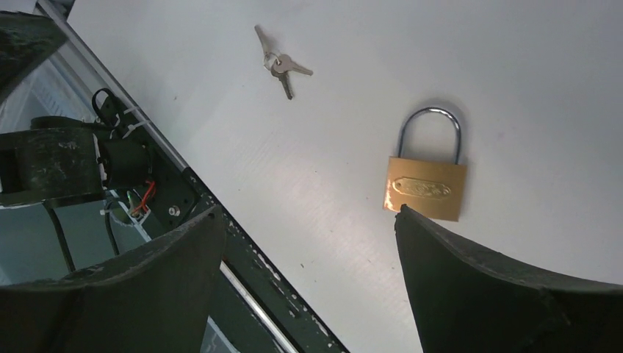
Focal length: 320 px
<question>Could a small rightward step, from the camera's view, help line the gripper up with the brass padlock?</question>
<answer>yes</answer>
<question>Hit the brass padlock sideways toward the nearest side edge of the frame. Which way is that, right or left?</question>
<answer>right</answer>
<question>If the image were displayed upside down on a monitor, which of the small key at (282, 75) or the brass padlock would a viewer see further down the screen?</question>
<answer>the small key</answer>
<question>Which side of the photo, bottom or top, should a crop start from so that the brass padlock disappears before the small key at (282, 75)?</question>
<answer>bottom</answer>
